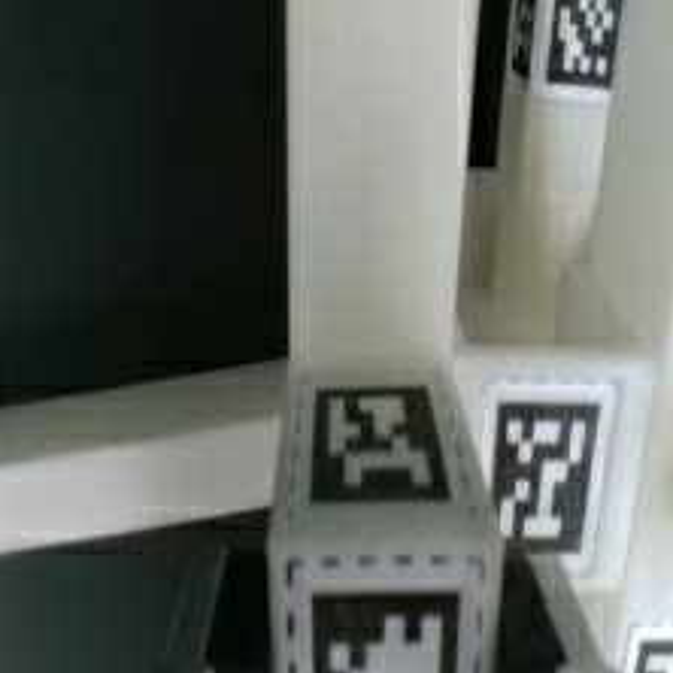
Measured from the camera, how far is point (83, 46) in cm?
17.1

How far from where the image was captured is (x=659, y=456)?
0.096 m

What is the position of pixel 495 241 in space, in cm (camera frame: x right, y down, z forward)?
(6.2, -2.1, 18.7)

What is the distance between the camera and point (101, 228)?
0.607 feet

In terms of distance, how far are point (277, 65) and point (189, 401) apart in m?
0.075

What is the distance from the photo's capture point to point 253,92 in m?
0.174

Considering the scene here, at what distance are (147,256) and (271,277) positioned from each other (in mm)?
48

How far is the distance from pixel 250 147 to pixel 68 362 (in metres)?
0.091

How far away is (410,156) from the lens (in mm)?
83

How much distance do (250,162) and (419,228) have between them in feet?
0.352

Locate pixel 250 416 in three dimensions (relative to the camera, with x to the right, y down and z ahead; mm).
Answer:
(-29, 15, 161)

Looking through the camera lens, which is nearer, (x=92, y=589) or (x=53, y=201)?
(x=53, y=201)

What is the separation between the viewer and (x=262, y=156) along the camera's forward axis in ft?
0.585

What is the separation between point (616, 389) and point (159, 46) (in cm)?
15.4

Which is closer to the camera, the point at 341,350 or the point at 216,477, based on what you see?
the point at 341,350

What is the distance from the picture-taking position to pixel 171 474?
159 mm

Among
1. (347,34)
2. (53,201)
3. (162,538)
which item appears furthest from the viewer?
(162,538)

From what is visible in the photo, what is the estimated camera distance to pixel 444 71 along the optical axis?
0.080 metres

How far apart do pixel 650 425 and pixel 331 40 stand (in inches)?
2.94

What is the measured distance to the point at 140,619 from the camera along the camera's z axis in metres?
0.220

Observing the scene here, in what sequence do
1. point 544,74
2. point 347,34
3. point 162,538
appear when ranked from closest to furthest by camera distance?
point 347,34
point 544,74
point 162,538

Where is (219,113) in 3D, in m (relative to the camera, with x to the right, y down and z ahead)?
(-0.043, -0.046, 0.175)

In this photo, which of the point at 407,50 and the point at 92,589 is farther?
the point at 92,589
